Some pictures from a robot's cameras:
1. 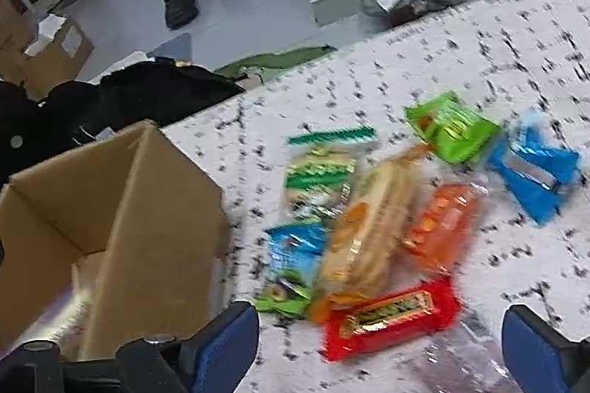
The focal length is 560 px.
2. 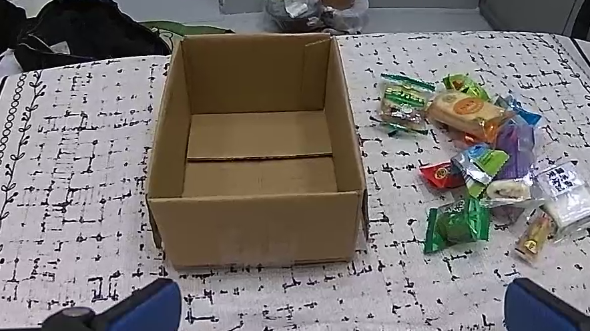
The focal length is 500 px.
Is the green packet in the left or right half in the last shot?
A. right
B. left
A
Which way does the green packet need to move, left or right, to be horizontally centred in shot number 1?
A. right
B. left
B
